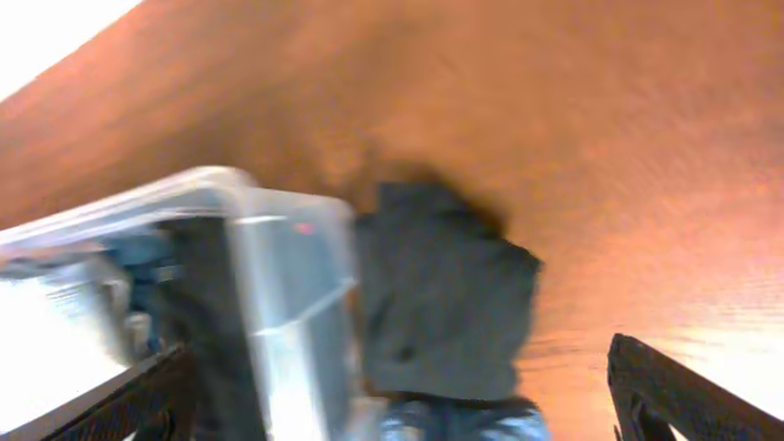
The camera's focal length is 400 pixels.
L/R offset to the small black cloth located at column 447, row 276 from the tips? In cm, please. Answer in a sentence. The side-to-side move that centers the gripper on the small black cloth located at column 447, row 276 is 3.5 cm right.
How far past the fingertips, in the pointing direction, is the small black cloth located at column 447, row 276? In cm, please. Answer in a sentence. Only counting the approach direction, the small black cloth located at column 447, row 276 is forward of the fingertip plane by 13.2 cm.
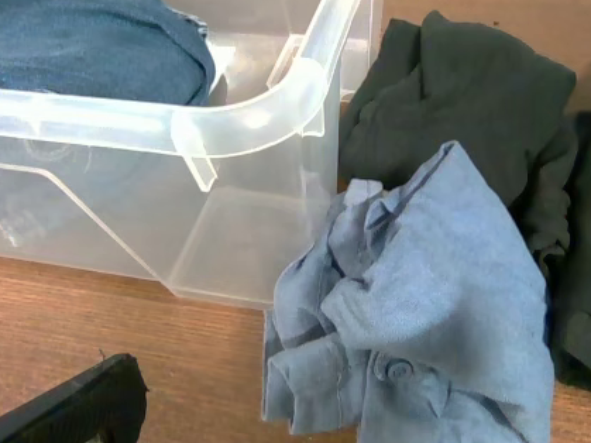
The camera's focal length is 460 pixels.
L/R offset to the small black cloth located at column 463, row 86 from the tips? In cm, please. Answer in a sentence. The side-to-side move that centers the gripper on the small black cloth located at column 463, row 86 is 5.8 cm right.
How far past the fingertips, in the pointing direction, is the small black cloth located at column 463, row 86? In cm, please. Answer in a sentence. Only counting the approach direction, the small black cloth located at column 463, row 86 is forward of the fingertip plane by 19.8 cm.
